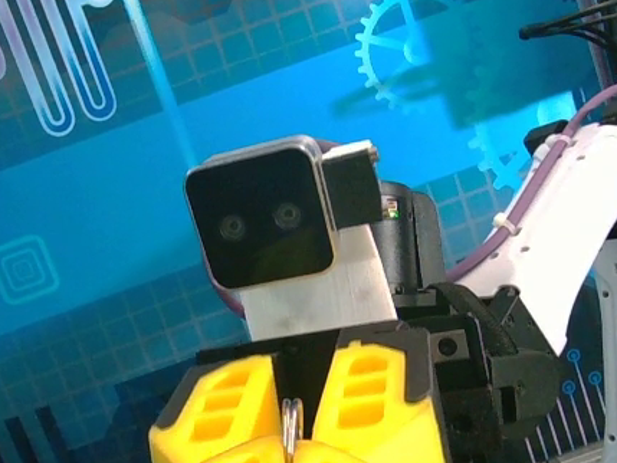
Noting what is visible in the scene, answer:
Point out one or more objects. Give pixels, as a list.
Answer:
- keyring [291,420]

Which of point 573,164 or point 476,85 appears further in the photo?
point 476,85

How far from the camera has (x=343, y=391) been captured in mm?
126

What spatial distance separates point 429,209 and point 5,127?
0.580 meters

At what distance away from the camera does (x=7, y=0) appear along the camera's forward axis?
2.143 feet

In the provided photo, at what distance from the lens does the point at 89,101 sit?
0.669 m

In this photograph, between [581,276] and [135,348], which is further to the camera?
[135,348]

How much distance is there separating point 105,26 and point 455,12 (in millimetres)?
419

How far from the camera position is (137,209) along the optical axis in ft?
2.238

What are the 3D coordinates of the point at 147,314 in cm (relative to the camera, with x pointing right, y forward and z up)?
(-20.3, 69.2, -10.4)

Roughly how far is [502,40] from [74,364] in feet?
2.192

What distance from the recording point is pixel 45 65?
662 mm

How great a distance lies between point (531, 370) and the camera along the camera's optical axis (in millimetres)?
266

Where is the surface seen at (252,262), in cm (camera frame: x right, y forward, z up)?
(-1.8, 17.8, -1.0)

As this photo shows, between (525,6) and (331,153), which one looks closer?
(331,153)

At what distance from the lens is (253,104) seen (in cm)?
68.7

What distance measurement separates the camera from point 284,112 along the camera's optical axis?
0.690 metres

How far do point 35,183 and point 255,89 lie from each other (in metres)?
0.291
